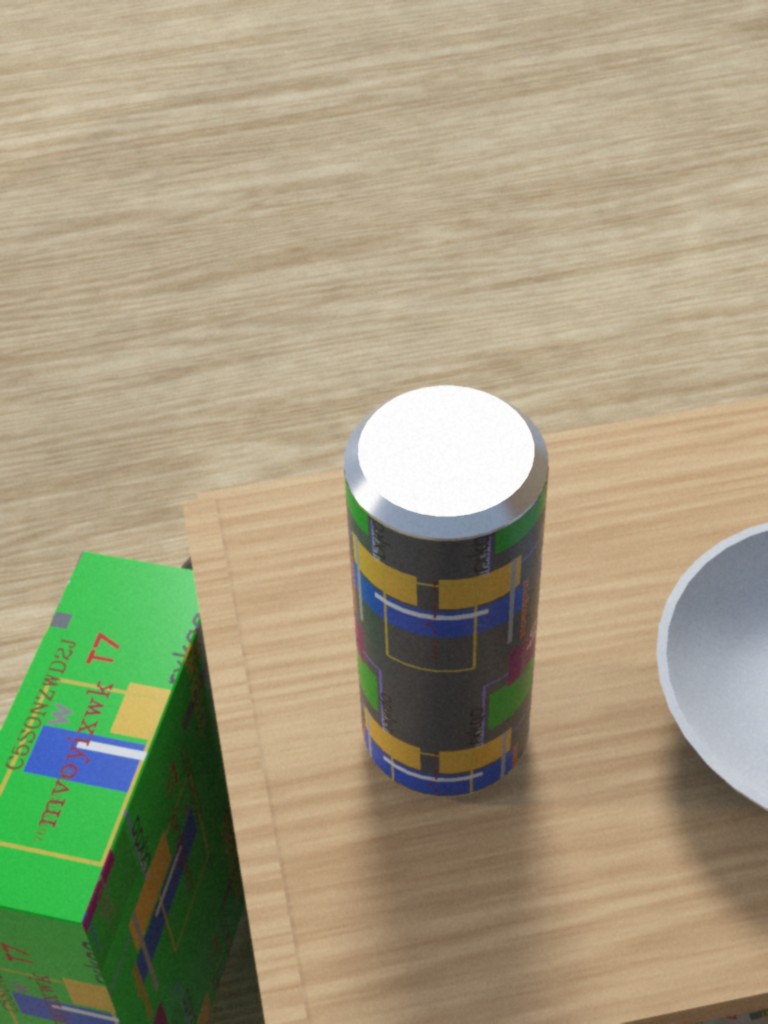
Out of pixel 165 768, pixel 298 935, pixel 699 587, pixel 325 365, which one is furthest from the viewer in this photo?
pixel 325 365

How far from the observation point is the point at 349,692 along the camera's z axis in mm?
526

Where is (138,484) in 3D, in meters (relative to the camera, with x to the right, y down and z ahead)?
(-0.275, -0.031, 1.803)

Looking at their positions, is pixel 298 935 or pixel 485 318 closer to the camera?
pixel 298 935

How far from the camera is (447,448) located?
41.4 cm

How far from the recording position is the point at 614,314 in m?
1.959

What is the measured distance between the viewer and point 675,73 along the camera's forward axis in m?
2.276

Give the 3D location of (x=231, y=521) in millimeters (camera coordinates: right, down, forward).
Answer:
(-55, 3, 575)

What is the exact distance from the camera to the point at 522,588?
430 mm

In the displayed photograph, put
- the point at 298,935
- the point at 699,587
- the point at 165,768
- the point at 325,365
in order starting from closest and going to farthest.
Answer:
the point at 298,935
the point at 699,587
the point at 165,768
the point at 325,365

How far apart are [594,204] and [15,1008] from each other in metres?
1.634

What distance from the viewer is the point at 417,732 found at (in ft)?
1.542

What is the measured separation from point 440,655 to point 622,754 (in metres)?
0.100

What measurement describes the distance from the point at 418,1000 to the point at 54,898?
161 millimetres

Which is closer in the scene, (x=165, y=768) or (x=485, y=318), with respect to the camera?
(x=165, y=768)

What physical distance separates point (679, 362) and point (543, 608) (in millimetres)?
1404

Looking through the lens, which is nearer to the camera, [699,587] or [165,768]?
[699,587]

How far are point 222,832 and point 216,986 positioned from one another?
90 millimetres

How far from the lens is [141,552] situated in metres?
1.739

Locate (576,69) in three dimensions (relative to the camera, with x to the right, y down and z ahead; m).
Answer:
(0.274, -0.629, 2.289)

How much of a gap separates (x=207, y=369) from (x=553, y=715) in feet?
4.736

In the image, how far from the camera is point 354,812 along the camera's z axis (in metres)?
0.498

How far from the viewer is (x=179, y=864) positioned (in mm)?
665
